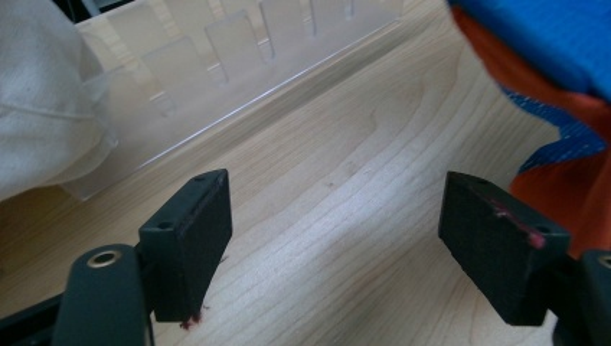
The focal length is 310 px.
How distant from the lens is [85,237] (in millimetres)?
189

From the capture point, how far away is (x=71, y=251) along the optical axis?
17.9 cm

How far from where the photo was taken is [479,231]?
0.09 metres

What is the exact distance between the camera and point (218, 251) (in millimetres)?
83

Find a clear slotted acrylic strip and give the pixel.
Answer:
(216, 71)

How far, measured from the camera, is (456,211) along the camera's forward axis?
0.358ft

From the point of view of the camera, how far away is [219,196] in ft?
0.28

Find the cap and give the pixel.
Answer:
[548, 43]

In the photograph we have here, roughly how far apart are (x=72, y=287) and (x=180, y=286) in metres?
0.02

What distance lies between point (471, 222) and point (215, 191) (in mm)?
76

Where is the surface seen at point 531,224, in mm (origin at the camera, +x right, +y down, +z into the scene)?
(55, 12, 75)

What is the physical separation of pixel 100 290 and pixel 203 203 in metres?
0.03

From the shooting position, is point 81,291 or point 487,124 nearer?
point 81,291

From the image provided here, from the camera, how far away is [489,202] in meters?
0.09

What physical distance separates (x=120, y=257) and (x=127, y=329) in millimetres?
19

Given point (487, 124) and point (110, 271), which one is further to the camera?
point (487, 124)

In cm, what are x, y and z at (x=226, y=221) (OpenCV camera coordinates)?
(-2.3, 1.4, 9.0)

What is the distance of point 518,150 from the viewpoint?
220 mm
